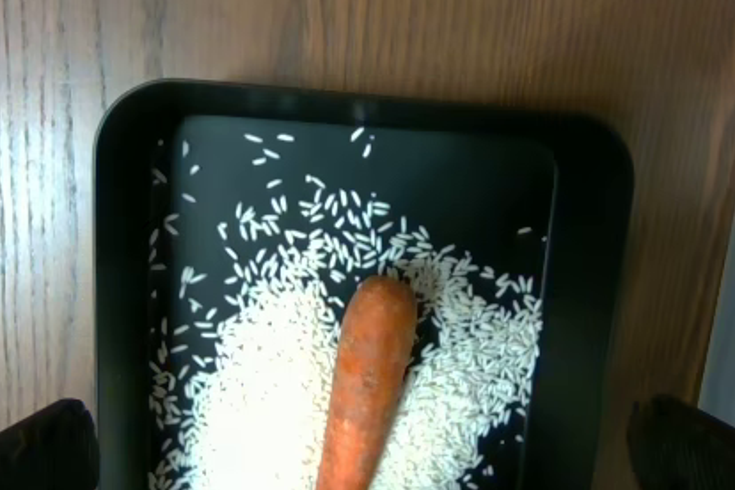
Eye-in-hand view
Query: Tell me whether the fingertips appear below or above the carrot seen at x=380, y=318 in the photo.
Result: Below
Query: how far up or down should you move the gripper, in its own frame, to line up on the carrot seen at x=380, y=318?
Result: Down by 2.2 inches
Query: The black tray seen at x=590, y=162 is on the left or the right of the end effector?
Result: Right
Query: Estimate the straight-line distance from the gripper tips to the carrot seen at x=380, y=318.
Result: 4.9 inches
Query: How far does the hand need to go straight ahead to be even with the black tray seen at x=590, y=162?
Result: 5.7 inches
